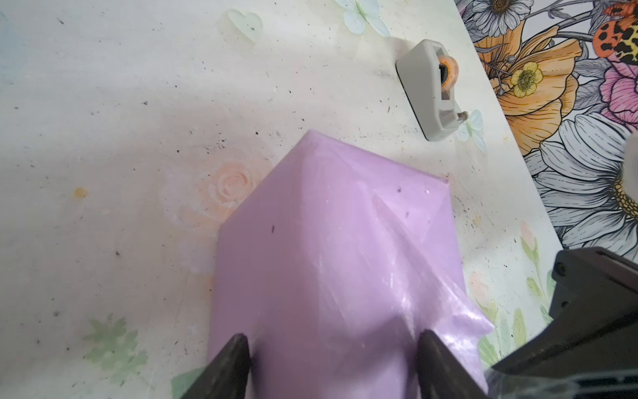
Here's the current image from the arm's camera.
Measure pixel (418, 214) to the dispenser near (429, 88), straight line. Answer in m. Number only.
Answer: 0.297
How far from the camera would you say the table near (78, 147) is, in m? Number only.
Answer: 0.174
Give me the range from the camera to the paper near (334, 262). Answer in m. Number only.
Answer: 0.084
